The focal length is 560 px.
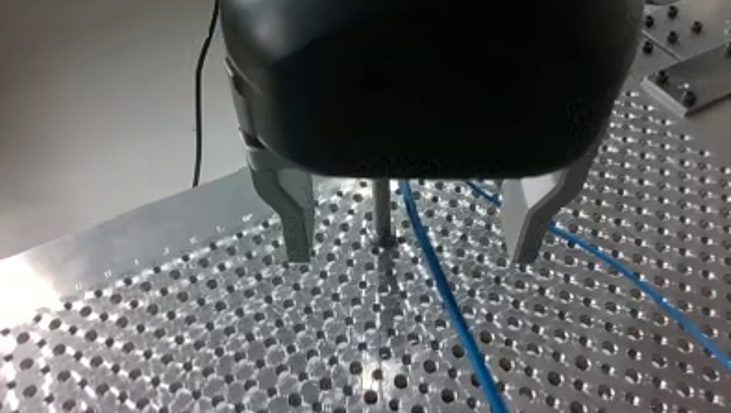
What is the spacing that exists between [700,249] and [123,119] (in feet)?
4.765

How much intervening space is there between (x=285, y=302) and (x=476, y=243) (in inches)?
5.37

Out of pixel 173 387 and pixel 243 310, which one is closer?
pixel 173 387

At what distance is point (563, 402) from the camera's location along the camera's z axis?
317 mm

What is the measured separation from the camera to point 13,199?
136.9cm

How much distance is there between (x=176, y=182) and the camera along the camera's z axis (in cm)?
134.4

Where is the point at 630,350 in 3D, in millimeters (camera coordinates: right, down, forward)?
(159, 87, 336)

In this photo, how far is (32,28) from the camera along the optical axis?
1816 millimetres

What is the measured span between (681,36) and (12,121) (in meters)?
1.604

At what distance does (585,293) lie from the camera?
36.0 cm

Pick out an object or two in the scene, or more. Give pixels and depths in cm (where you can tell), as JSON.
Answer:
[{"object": "thin upright post", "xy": [382, 210], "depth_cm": 36.9}, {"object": "blue cable", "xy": [445, 293]}]

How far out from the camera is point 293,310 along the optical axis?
1.199ft

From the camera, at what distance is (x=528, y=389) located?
32.5 centimetres

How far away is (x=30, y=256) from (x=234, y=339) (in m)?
0.171

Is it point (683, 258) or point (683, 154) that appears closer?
point (683, 258)

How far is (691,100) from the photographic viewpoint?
1.496 feet

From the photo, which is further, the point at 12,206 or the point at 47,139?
the point at 47,139

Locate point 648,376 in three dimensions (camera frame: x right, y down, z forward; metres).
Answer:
(0.164, 0.099, 0.324)
